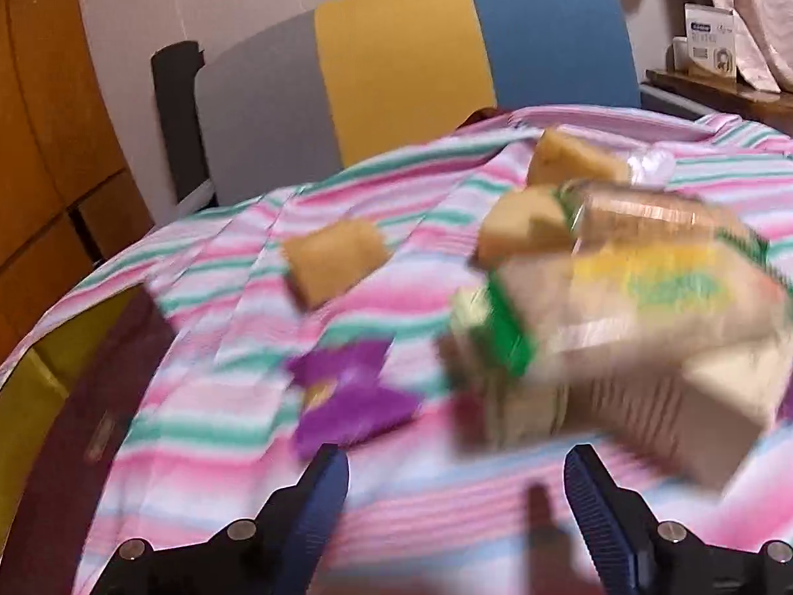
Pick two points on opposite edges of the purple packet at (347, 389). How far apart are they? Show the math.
Physical size ≈ 4.0 cm
Edge pixels: (334, 347), (364, 440)
Size in pixels = sqrt((364 - 334)^2 + (440 - 347)^2) = 98 px
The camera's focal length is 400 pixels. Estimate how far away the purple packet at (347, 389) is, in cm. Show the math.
Distance = focal length * physical size / size in pixels = 400 * 4.0 / 98 = 16.3 cm
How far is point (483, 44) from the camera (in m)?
0.731
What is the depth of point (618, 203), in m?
0.165
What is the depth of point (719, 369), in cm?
10.7
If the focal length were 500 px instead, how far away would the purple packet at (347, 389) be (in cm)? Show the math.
Distance = focal length * physical size / size in pixels = 500 * 4.0 / 98 = 20.4 cm
